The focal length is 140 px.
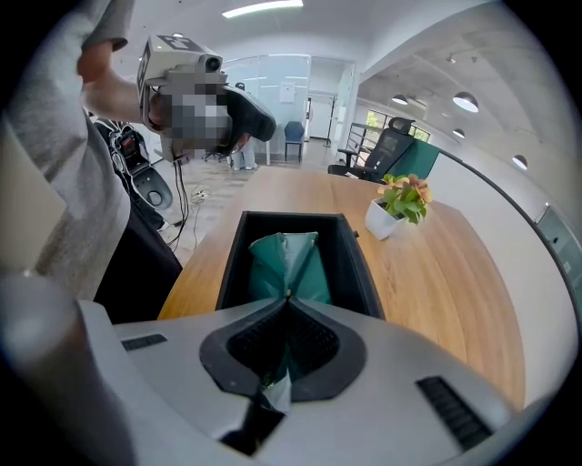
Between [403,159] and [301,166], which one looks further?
[301,166]

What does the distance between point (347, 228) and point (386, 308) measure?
151 mm

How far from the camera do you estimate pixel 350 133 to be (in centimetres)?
283.9

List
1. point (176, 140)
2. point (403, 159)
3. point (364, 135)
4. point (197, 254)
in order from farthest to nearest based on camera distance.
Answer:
point (364, 135), point (403, 159), point (197, 254), point (176, 140)

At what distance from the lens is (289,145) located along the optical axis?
2984 millimetres

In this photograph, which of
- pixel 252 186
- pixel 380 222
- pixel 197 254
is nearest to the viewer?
pixel 197 254

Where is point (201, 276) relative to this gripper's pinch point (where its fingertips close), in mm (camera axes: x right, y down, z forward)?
(-139, 22, 88)

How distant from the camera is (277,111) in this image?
257.8cm

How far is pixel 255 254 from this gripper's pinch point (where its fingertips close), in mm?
54

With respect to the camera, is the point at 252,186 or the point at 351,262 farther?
the point at 252,186

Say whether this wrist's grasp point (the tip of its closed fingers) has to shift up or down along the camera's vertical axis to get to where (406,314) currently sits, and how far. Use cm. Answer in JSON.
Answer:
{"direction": "down", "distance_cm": 8.3}

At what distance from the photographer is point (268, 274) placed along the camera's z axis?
13.1 centimetres

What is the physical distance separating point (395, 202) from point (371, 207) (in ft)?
0.198

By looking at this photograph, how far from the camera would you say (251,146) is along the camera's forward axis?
93.17 inches

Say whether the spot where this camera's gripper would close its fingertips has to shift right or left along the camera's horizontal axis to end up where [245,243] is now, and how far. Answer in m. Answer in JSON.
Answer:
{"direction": "left", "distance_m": 0.045}

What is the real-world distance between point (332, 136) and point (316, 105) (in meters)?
1.169

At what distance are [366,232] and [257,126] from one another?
284 mm

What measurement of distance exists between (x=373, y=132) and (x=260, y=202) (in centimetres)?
280.5

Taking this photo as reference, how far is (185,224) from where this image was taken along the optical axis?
1356 mm

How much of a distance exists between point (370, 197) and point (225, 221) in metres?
0.415

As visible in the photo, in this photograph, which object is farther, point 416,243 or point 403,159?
point 403,159

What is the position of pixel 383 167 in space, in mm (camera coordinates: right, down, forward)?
(917, -633, 1148)

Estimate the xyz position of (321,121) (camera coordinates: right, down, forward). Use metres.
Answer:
(1.002, -3.631, 3.813)

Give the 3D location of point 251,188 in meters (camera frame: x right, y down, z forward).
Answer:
(-0.117, -0.122, 0.385)

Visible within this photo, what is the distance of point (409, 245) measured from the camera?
0.265 meters

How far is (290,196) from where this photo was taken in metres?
0.363

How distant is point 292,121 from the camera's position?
8.837 ft
